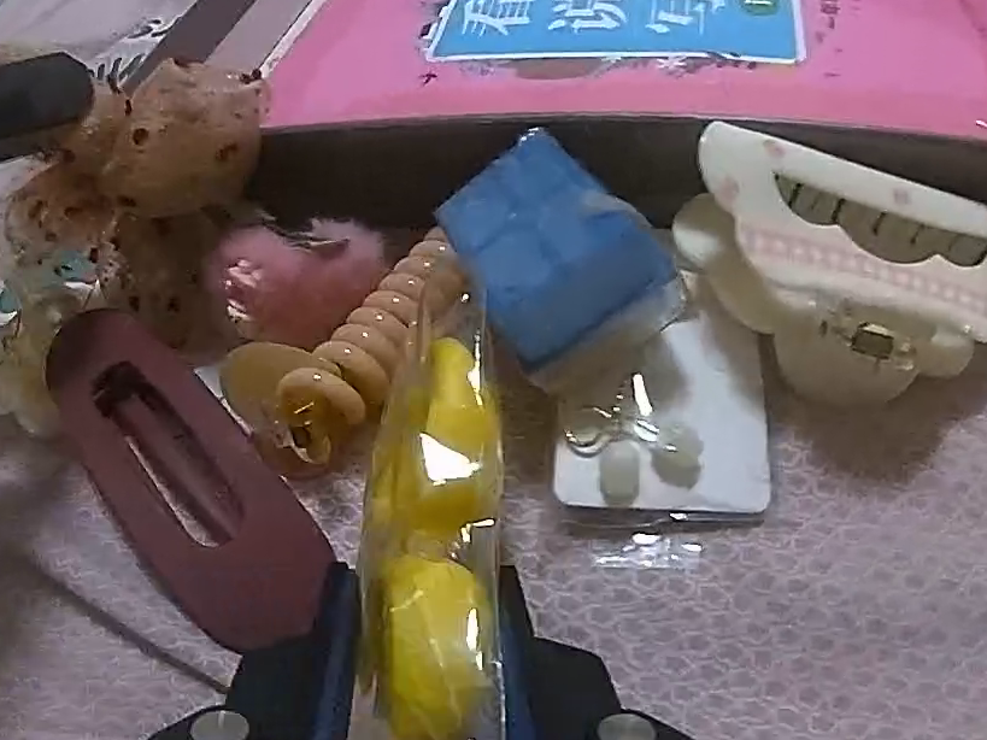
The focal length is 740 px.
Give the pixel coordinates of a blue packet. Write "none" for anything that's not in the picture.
<556, 254>
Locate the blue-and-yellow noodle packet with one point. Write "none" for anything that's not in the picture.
none
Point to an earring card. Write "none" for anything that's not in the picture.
<665, 410>
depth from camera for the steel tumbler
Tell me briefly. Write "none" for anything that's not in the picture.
none
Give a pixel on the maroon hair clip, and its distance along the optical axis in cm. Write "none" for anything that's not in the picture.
<187, 459>, 15.5 cm
